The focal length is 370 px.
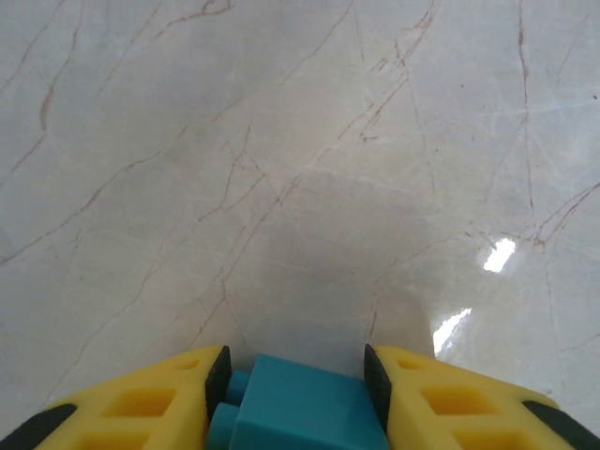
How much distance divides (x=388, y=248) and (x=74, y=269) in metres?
0.08

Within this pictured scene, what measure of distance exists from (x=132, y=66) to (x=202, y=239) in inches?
1.88

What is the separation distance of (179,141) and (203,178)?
0.037 feet

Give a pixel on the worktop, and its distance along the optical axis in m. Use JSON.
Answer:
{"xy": [281, 141], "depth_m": 0.093}

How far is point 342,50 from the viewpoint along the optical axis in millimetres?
91

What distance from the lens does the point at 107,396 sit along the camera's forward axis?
65 mm

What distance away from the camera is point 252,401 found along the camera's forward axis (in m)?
0.07

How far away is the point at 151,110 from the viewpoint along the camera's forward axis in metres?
0.09

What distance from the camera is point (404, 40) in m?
0.09

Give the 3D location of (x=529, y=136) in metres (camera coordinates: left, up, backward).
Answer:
(-0.058, 0.022, -0.091)

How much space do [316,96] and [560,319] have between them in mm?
83

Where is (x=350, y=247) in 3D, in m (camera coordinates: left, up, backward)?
(-0.014, -0.005, -0.093)

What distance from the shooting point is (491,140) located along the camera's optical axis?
0.09 meters

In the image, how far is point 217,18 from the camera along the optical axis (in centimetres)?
9.2

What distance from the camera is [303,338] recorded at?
0.309 ft
